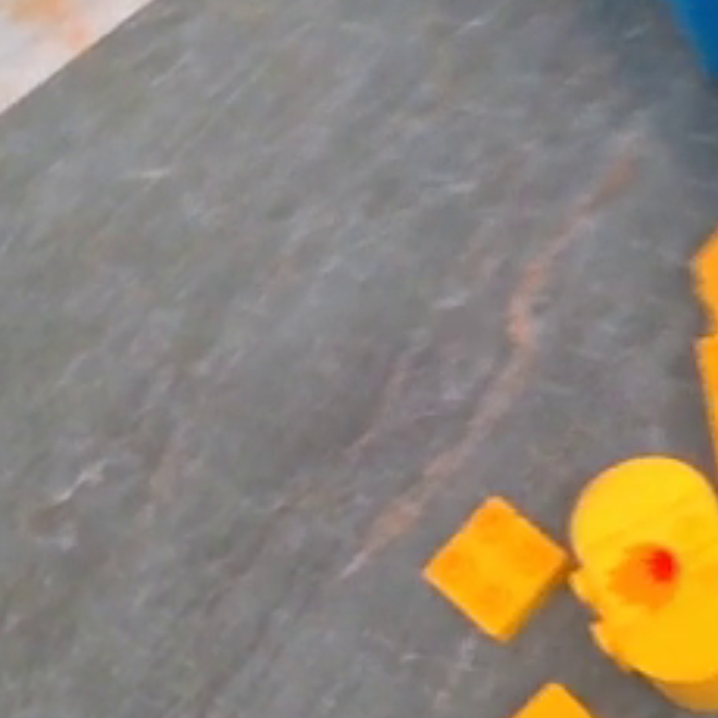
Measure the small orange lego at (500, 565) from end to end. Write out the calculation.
Actual span ~ 3.2 cm
Edge pixels: (461, 611), (535, 527)
Span in the image = sqrt((535 - 461)**2 + (611 - 527)**2) = 112 px
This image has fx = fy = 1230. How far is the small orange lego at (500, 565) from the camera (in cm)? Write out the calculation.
Depth = focal length * actual span / span in the image = 1230 * 3.2 / 112 = 35.1 cm
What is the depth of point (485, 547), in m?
0.358
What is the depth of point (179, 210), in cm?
48.5
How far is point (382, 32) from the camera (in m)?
0.491
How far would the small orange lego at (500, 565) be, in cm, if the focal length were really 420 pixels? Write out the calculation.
Depth = focal length * actual span / span in the image = 420 * 3.2 / 112 = 12.0 cm
